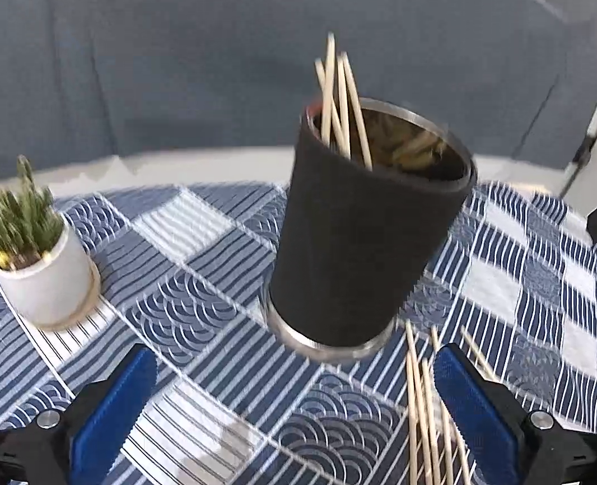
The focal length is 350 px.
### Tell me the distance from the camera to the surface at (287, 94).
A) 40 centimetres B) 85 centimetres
A

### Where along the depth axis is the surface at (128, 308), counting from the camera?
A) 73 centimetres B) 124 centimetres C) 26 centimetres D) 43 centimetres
C

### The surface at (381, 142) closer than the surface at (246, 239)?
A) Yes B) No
A

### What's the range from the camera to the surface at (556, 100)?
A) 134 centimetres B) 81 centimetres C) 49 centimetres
C

